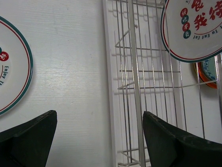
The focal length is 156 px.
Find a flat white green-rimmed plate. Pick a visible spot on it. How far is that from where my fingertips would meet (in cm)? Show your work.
Where the fingertips would meet: at (98, 114), depth ~ 14.9 cm
Flat white green-rimmed plate: at (0, 67), depth ~ 28.9 cm
Ahead = object depth - fingertip depth = 28.9 - 14.9 = 14.0 cm
Right of the fingertips ~ -19.0 cm
Down from the fingertips ~ -7.2 cm
Distance = sqrt(ahead**2 + right**2 + down**2) = sqrt(14.0**2 + (-19.0)**2 + (-7.2)**2) = 24.7 cm
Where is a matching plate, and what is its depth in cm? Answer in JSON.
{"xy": [198, 28], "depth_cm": 30.3}
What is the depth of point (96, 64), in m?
0.358
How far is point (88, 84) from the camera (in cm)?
34.7
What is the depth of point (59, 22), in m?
0.340
